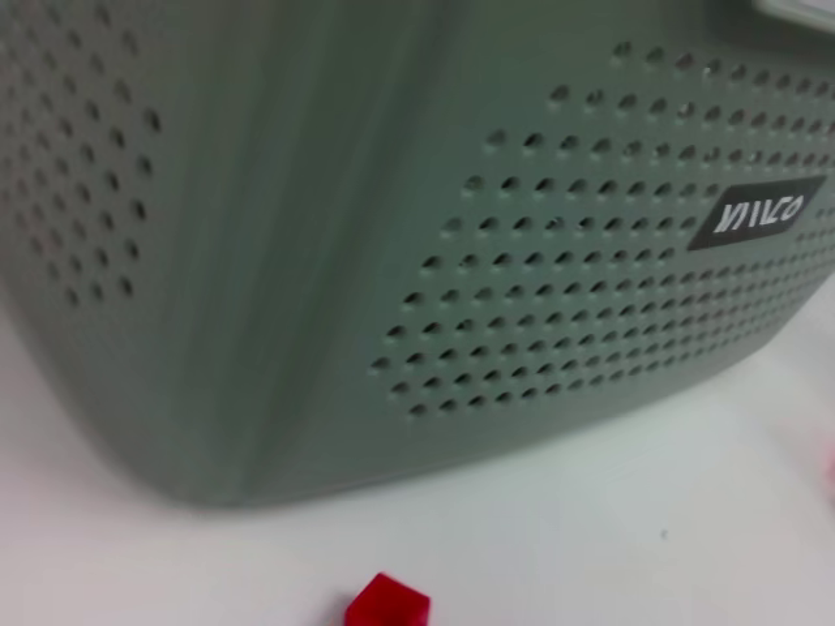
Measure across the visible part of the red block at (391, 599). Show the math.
True size ≈ 1.9 cm
Edges: (354, 599), (429, 599)
Apparent size = 429 - 354 = 75 px
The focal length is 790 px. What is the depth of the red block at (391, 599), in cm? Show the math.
Distance = focal length * true size / apparent size = 790 * 1.9 / 75 = 20.0 cm
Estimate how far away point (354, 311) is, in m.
0.17
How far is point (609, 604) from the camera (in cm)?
23.9
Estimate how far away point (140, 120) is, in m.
0.15
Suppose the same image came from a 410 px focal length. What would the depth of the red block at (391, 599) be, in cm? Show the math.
Distance = focal length * true size / apparent size = 410 * 1.9 / 75 = 10.4 cm
